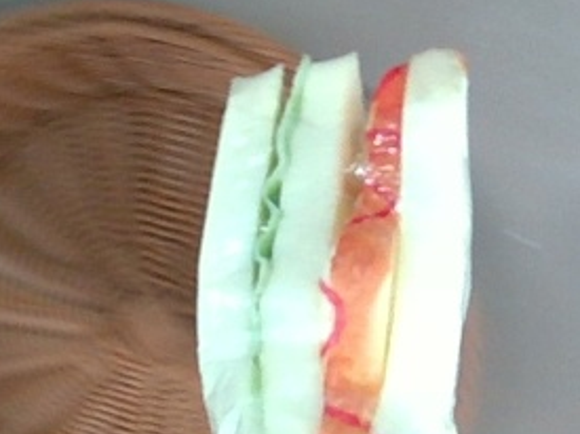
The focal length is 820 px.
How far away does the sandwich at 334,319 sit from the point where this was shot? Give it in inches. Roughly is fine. 5 inches
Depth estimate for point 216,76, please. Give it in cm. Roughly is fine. 35 centimeters
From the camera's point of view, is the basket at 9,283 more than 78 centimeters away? no
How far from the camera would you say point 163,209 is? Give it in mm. 392 millimeters
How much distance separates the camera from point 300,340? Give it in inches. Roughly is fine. 5 inches
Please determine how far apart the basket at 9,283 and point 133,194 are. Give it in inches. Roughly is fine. 3 inches
